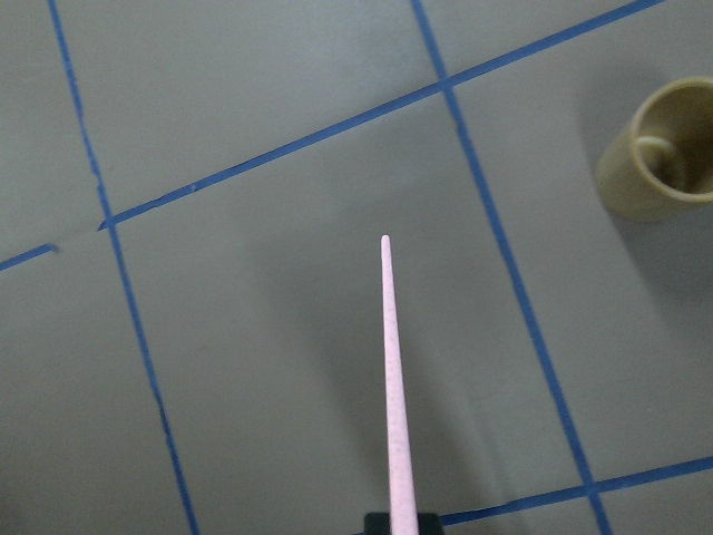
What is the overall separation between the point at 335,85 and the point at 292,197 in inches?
4.84

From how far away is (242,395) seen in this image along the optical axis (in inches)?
21.33

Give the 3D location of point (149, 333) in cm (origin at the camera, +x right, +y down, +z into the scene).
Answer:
(-23.0, 7.5, 57.0)

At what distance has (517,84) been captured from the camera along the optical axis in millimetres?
484

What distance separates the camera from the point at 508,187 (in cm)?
48.4

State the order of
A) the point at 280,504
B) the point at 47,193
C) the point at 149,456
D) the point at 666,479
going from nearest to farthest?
1. the point at 666,479
2. the point at 280,504
3. the point at 149,456
4. the point at 47,193

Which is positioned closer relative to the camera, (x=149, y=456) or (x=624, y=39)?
(x=624, y=39)

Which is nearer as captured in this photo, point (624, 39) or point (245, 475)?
point (624, 39)

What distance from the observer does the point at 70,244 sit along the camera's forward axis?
0.60 m

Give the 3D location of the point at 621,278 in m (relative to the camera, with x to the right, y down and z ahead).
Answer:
(0.235, 0.011, 0.459)

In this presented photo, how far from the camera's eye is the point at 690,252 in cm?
44.6

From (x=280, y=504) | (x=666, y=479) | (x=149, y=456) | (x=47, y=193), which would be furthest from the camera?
(x=47, y=193)

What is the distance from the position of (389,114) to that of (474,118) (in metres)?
0.08

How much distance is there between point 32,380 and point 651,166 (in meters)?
0.70

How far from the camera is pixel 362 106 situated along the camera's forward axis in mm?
519

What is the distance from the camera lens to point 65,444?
594mm

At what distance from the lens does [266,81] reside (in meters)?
0.55

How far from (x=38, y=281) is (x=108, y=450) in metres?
0.21

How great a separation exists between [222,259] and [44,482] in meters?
0.35

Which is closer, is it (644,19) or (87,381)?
(644,19)

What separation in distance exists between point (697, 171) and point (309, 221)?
1.145ft

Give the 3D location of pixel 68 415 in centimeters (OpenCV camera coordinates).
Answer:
(-33.4, 17.3, 59.4)

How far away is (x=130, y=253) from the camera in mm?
579
